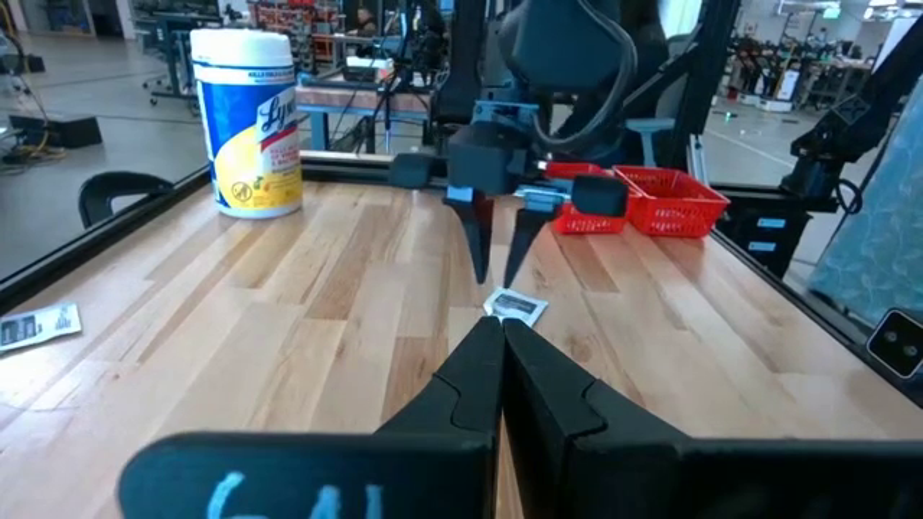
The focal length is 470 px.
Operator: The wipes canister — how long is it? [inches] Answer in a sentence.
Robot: Tip to tip, the wipes canister measures about 8.3 inches.
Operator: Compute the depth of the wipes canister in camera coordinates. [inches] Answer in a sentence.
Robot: The distance from the camera to the wipes canister is 19.7 inches.
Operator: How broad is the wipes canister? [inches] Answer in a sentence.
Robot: To fit around the wipes canister, the fingers should spread 4.1 inches.
